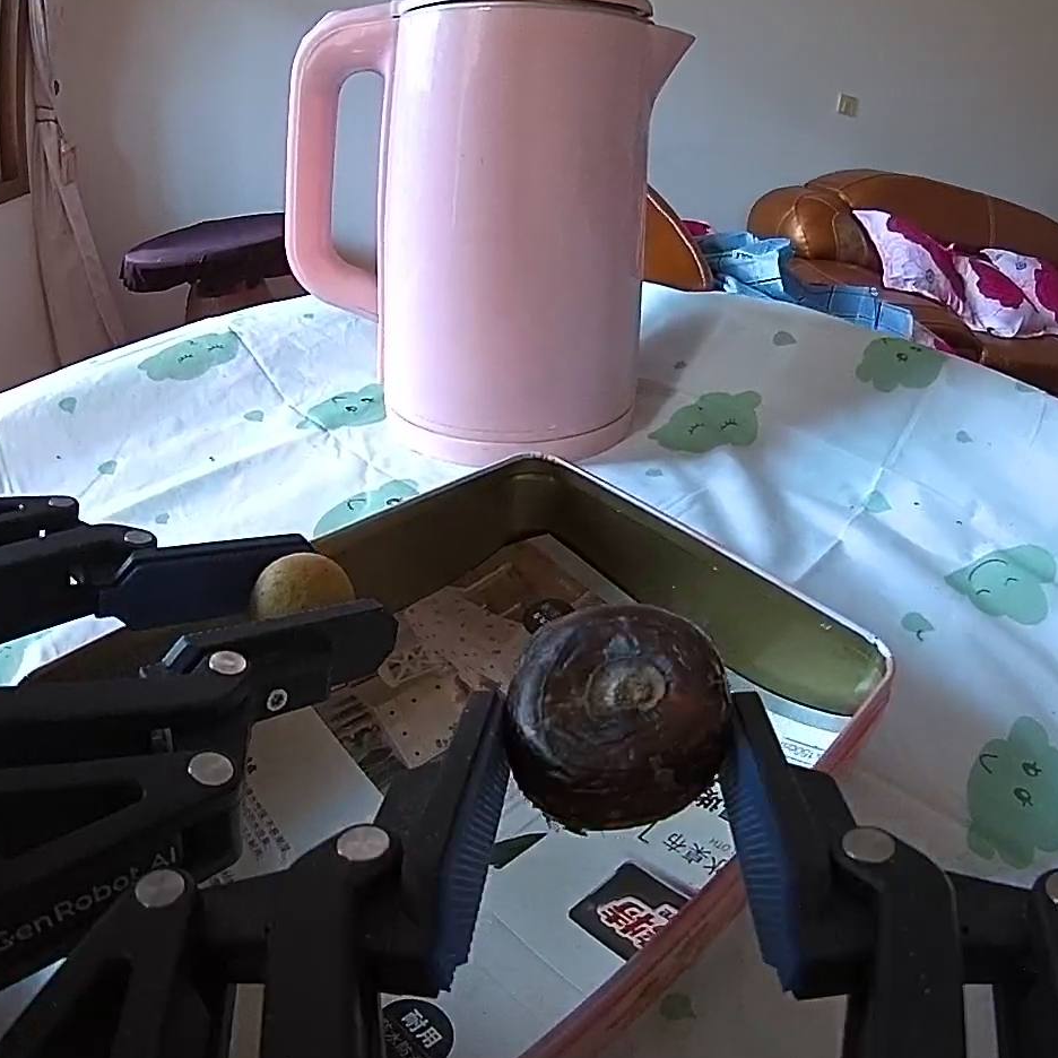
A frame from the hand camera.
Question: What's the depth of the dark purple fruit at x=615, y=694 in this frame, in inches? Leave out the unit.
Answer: 4.2

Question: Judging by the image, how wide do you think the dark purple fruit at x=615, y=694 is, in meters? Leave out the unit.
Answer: 0.035

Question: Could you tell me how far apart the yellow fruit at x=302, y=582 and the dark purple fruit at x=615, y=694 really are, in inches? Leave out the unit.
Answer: 3.1

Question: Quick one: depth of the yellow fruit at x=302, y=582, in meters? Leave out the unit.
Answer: 0.143

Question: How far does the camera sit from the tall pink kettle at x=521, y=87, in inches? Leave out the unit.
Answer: 9.5

